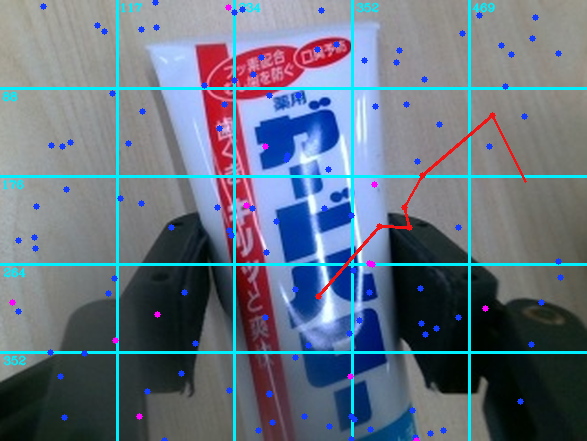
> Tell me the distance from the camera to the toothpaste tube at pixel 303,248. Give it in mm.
82
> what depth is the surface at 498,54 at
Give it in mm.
128
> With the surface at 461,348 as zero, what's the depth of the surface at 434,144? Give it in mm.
51
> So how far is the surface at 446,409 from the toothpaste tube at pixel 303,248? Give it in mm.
80
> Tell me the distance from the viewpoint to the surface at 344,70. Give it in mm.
85
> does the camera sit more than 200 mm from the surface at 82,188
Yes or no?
No
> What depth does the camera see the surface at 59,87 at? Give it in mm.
106
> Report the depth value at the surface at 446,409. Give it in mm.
124
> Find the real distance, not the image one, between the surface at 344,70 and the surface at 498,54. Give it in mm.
71
